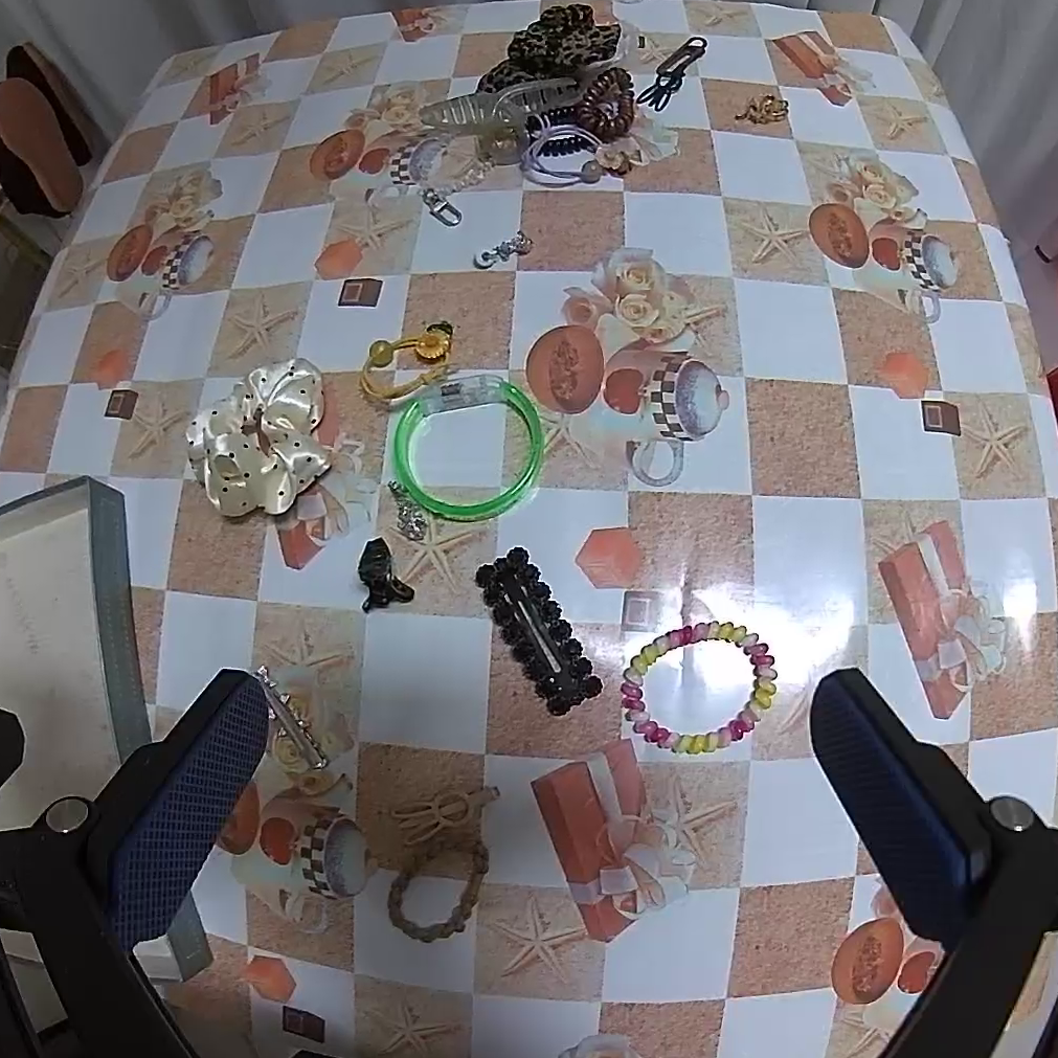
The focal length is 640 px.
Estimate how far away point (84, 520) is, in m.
0.333
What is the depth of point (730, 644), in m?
0.296
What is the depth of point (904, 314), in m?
0.337
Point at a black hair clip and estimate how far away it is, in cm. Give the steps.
Pixel: (521, 603)
Edge pixels: (495, 560), (578, 703)
Size in the image = sqrt((578 - 495)^2 + (703 - 560)^2) = 165 px
Physical size ≈ 8.0 cm
Depth = focal length * physical size / size in the image = 640 * 8.0 / 165 = 31.0 cm
